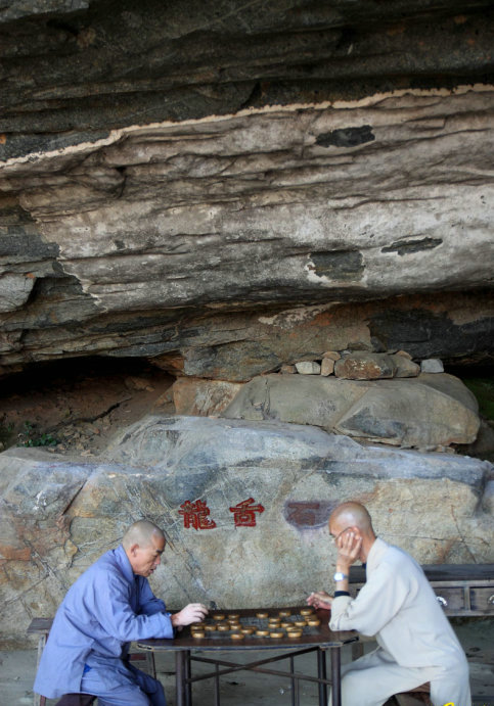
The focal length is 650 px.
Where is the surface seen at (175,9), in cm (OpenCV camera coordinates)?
(-32, -153, 292)

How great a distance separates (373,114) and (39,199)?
211cm

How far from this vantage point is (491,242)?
426 centimetres

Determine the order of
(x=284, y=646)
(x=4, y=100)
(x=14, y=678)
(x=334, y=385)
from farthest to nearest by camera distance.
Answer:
1. (x=334, y=385)
2. (x=14, y=678)
3. (x=4, y=100)
4. (x=284, y=646)

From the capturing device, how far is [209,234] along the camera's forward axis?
4332mm

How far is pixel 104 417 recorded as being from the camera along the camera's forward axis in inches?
266

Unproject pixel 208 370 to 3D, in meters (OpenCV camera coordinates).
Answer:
(-0.34, 0.15, 5.76)

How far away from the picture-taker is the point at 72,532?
4.48 m

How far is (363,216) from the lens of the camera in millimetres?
4215

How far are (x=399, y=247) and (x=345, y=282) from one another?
0.48 metres

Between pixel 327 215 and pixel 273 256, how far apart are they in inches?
19.9

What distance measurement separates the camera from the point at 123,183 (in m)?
3.96

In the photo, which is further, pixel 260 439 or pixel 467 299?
pixel 467 299

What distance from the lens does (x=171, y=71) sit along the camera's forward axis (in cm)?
324

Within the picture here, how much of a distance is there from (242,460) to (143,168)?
2.03 m

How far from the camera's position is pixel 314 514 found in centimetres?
445

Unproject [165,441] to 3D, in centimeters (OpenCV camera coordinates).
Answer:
(-63, 68, 499)

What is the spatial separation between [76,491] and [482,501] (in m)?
2.84

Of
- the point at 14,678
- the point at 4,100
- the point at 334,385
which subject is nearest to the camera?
the point at 4,100

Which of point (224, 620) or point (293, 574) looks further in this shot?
point (293, 574)

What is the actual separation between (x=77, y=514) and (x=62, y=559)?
0.31 metres

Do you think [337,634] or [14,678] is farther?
[14,678]

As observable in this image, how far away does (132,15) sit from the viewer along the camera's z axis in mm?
2943
